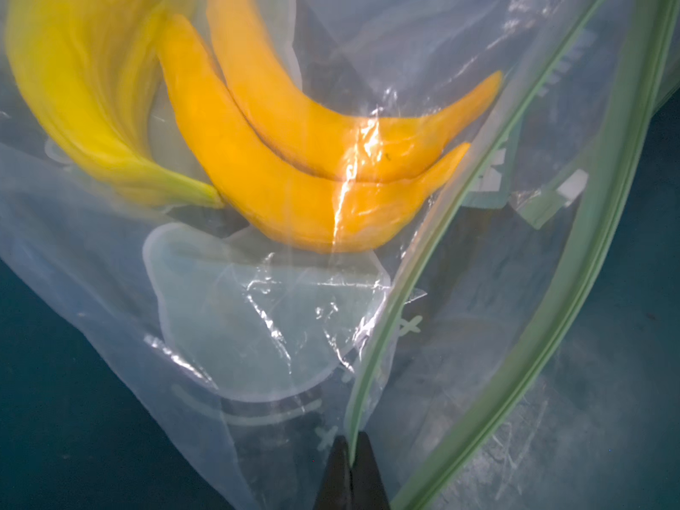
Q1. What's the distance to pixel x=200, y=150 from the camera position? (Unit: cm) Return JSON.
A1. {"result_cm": 13.5}

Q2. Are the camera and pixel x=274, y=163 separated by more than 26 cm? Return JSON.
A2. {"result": false}

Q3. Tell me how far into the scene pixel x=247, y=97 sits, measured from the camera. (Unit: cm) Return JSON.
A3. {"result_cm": 13.4}

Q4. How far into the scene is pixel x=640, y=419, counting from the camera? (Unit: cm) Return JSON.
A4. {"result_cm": 12.1}

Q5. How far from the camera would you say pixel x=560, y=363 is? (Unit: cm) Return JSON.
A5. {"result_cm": 12.9}

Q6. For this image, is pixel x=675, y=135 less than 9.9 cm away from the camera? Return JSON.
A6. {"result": false}

